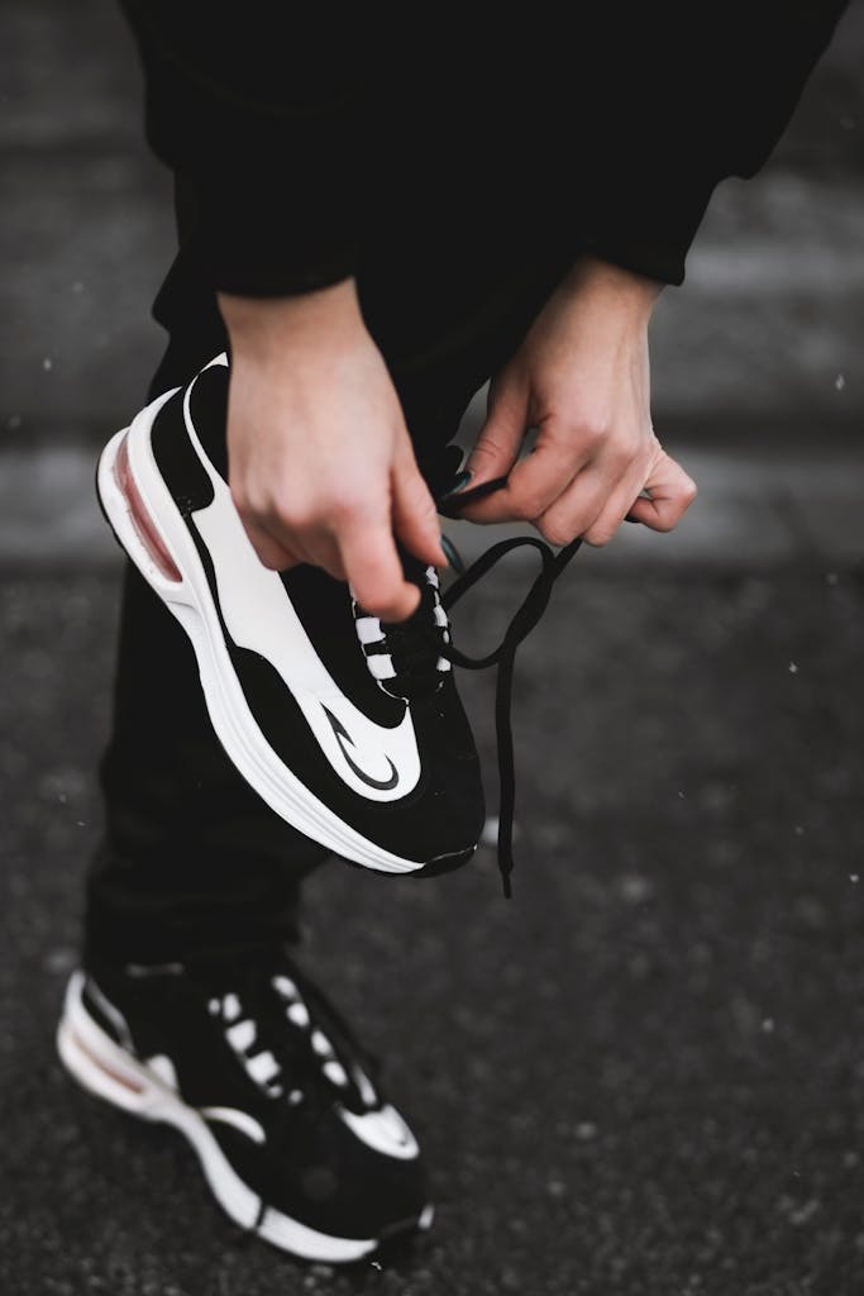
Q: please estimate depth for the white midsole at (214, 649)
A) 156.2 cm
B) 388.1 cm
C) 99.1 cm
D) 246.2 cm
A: C)
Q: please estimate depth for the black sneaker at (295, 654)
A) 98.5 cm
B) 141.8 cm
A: A)
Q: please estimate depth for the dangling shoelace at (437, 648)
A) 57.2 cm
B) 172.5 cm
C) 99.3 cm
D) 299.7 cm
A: C)
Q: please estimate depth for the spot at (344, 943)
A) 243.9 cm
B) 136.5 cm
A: B)
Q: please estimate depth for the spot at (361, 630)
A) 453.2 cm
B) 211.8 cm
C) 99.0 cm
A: C)
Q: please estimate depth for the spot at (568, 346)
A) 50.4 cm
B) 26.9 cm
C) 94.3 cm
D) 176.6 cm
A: C)
